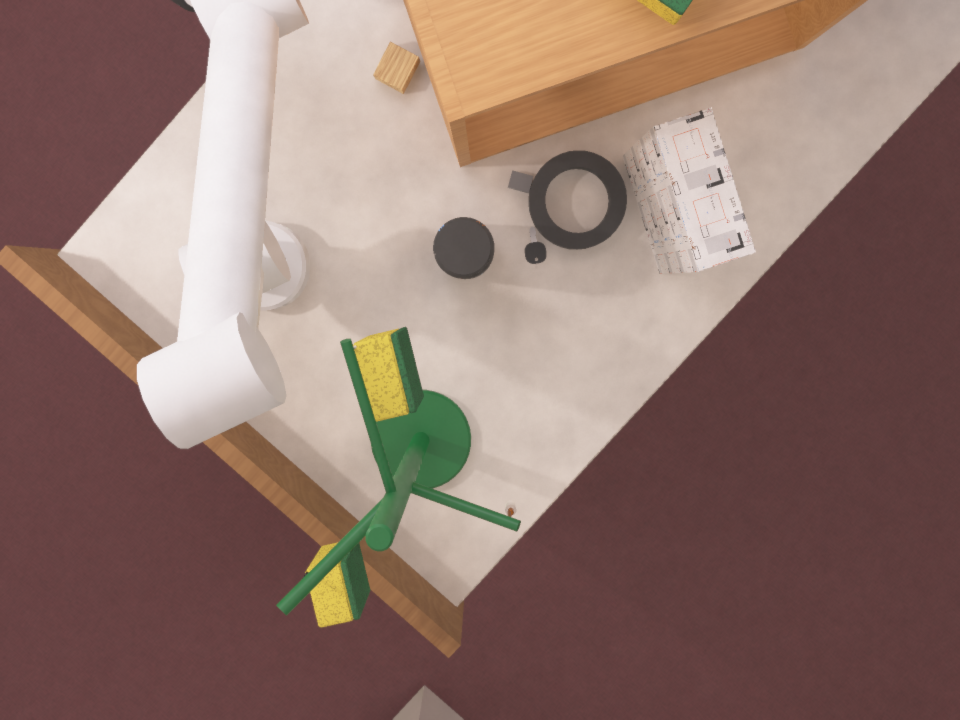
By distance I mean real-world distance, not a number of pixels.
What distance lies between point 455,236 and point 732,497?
111.4 cm

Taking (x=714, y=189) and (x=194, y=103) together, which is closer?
(x=714, y=189)

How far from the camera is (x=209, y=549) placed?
1.96 metres

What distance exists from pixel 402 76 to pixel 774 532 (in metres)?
1.25

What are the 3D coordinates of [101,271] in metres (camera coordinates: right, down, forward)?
(-0.453, -0.106, 1.180)

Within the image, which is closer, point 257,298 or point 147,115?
point 257,298

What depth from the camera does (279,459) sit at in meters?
1.17

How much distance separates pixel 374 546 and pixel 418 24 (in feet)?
1.43

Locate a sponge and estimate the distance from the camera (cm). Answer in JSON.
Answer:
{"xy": [340, 588], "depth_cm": 93.8}

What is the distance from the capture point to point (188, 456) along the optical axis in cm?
194.3

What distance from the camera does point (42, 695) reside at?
198.3cm

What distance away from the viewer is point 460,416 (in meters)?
1.18

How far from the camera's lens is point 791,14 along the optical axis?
1.12 metres

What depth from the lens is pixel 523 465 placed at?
119.4cm

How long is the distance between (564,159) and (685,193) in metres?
0.23

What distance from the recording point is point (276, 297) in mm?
1146

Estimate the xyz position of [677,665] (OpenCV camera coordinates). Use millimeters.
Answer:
(394, 610, 1968)

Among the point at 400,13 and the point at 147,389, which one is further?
the point at 400,13
